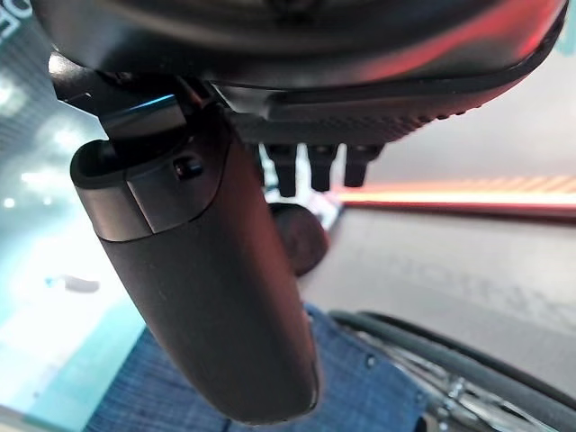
1. Can you tell if pixel (56, 58) is closer to the camera than pixel (528, 261)?
Yep.
2. How much is the distance from pixel (242, 299) to pixel (56, 58) in cm?
6.7 cm.
3. Which object has the greater depth, pixel (170, 215) or pixel (570, 284)?
Pixel (570, 284).
4. Along the viewing direction, how far away is pixel (201, 310) in cm?
7.8 cm.
5. What distance is pixel (242, 299) from the camera at in cm?
7.8 cm.
6. How distant is pixel (244, 202) from pixel (170, 215) in cm?
1.8 cm.
7. Please report the distance between the lens and pixel (244, 202). [cm]
7.1 cm.
